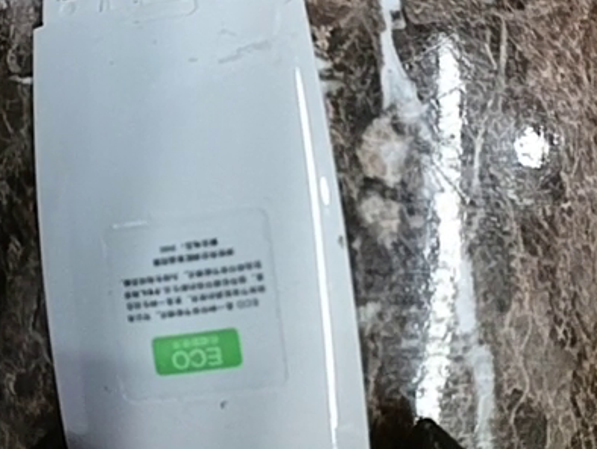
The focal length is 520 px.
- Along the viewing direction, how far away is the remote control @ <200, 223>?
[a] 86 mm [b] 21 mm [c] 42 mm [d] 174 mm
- a
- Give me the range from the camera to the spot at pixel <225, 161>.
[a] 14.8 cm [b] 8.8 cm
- b
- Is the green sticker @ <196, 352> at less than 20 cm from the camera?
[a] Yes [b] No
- a
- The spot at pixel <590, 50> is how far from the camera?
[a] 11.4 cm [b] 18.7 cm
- a
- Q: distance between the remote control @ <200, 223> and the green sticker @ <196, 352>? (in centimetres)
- 2.2 cm
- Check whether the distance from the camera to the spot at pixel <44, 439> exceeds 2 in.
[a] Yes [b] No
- a
